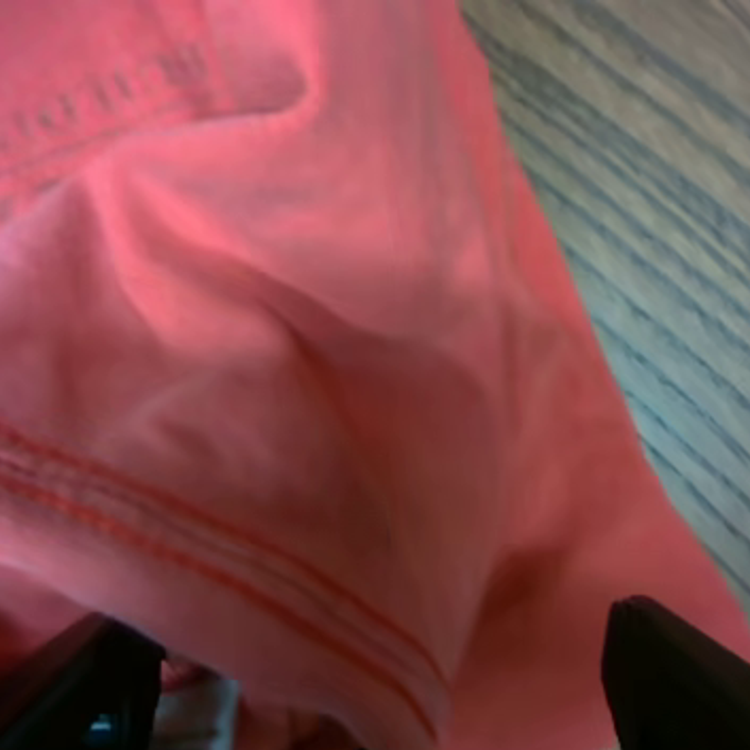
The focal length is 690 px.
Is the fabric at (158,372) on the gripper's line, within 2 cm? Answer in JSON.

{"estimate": false}

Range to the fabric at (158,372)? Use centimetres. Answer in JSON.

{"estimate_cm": 9}

